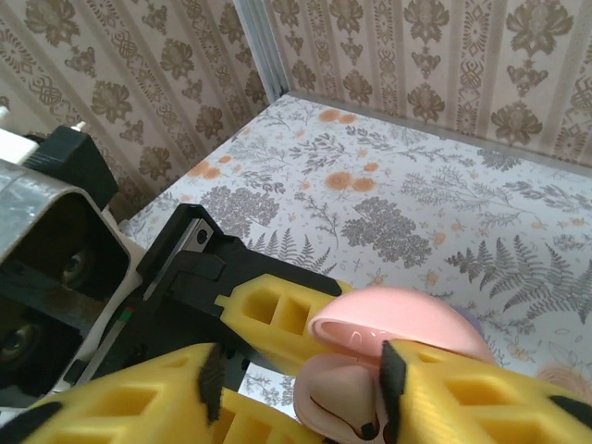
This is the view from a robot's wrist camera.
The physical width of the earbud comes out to 16 millimeters.
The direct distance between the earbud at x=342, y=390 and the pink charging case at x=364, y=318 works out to 20 millimeters.
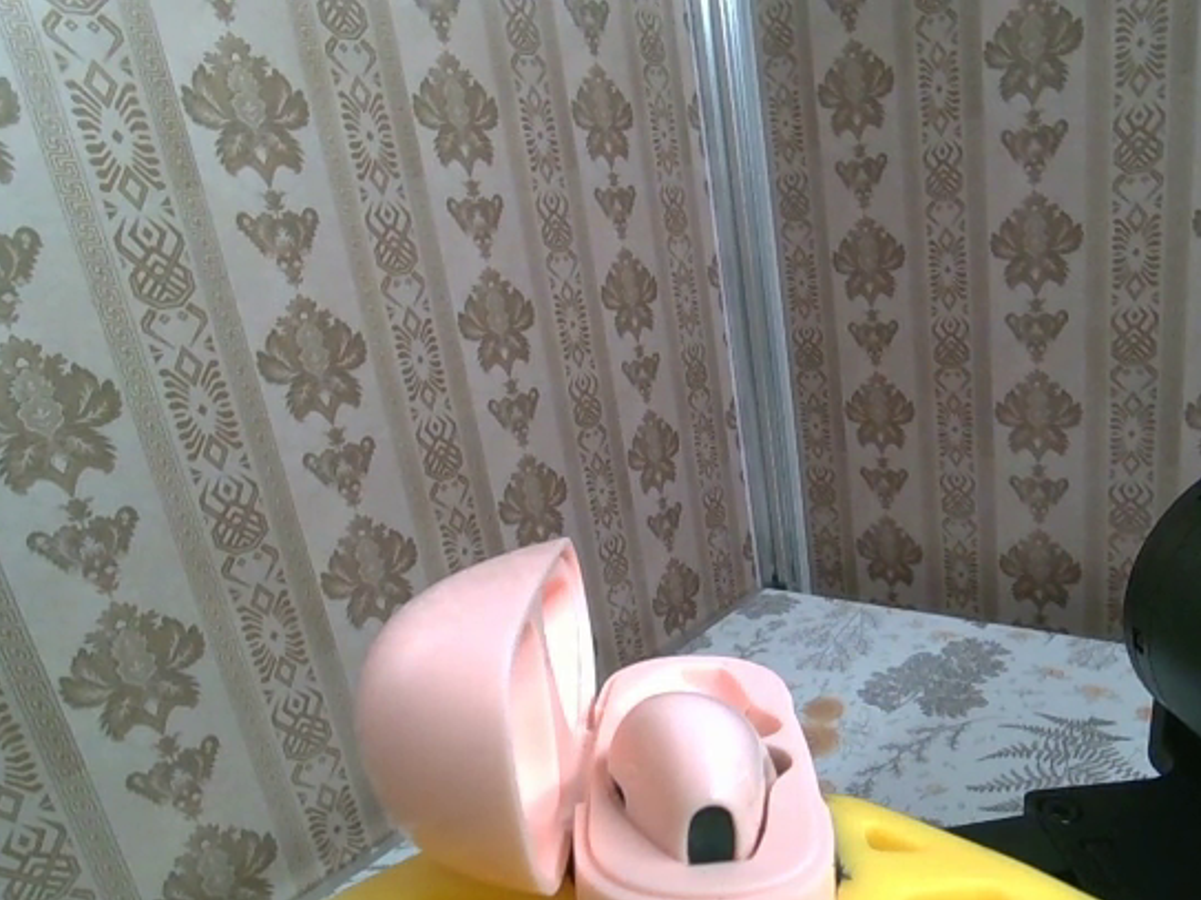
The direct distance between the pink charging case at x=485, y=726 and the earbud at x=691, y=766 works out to 15 millimeters.
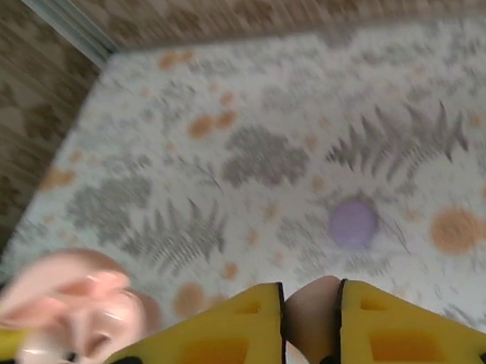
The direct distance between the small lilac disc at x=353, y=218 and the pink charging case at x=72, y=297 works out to 304 millimeters.
